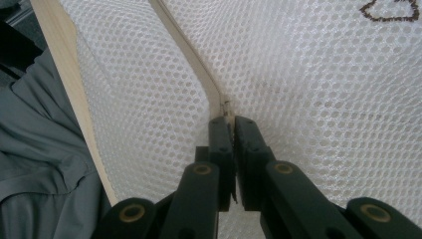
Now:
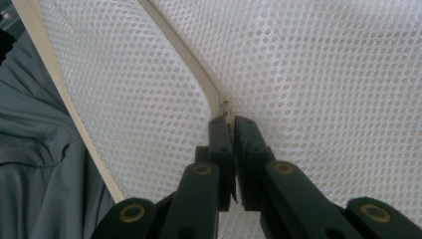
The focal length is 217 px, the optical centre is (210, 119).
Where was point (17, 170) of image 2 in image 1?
[29, 201]
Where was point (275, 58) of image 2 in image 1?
[331, 138]
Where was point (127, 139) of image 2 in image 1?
hidden
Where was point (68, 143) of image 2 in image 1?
[84, 175]
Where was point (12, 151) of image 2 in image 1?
[26, 180]
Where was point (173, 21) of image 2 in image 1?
[216, 75]
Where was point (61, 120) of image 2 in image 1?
[78, 150]
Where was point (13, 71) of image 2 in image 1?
[32, 88]
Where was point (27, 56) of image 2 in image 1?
[48, 74]
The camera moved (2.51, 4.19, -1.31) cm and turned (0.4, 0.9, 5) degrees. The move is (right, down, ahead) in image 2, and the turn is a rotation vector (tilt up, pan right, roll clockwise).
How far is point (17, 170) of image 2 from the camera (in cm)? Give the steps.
Same point in image 1: (29, 201)
Lens distortion: small
With the camera's turn undone = (29, 201) rotated by (-0.4, -0.9, -5) degrees = (31, 220)
Parallax in y = 220 - 170 = 50 px
Pixels from centre = 220 - 119 = 101 px
Depth = (focal length * move down - pixels from centre * move ahead) / parallax = (217 * 4.19 - 101 * (-1.31)) / 50 = (909.23 - (-132.31)) / 50 = 1041.54 / 50 = 20.8 cm
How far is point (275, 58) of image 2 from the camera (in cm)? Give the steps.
Same point in image 1: (331, 138)
Lens distortion: small
With the camera's turn undone = (331, 138) rotated by (-0.4, -0.9, -5) degrees = (328, 129)
Parallax in y = 129 - 58 = 71 px
Pixels from centre = 129 - 119 = 10 px
Depth = (focal length * move down - pixels from centre * move ahead) / parallax = (217 * 4.19 - 10 * (-1.31)) / 71 = (909.23 - (-13.1)) / 71 = 922.33 / 71 = 13.0 cm
